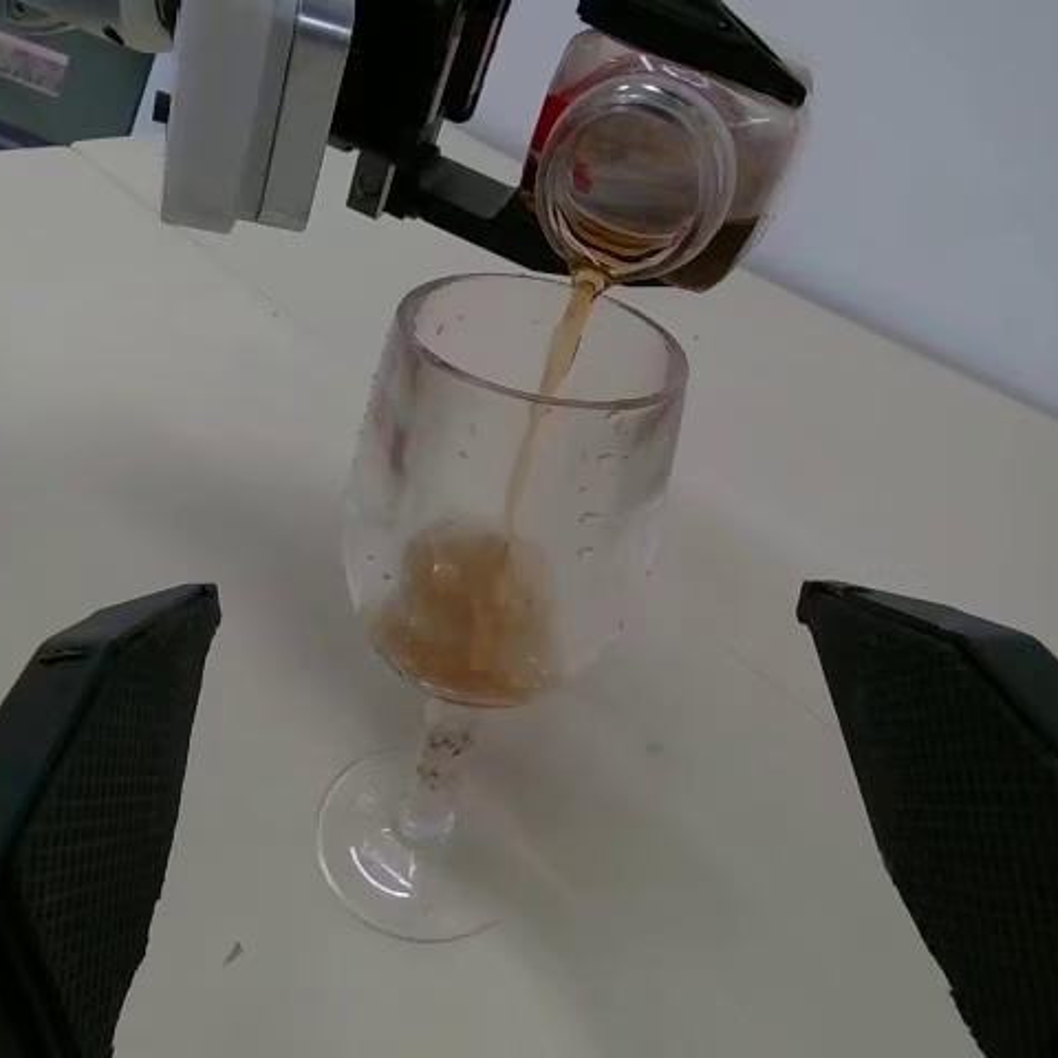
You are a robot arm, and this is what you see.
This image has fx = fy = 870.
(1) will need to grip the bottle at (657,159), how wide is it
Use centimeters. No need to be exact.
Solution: 5
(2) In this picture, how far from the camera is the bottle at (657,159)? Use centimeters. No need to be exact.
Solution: 17
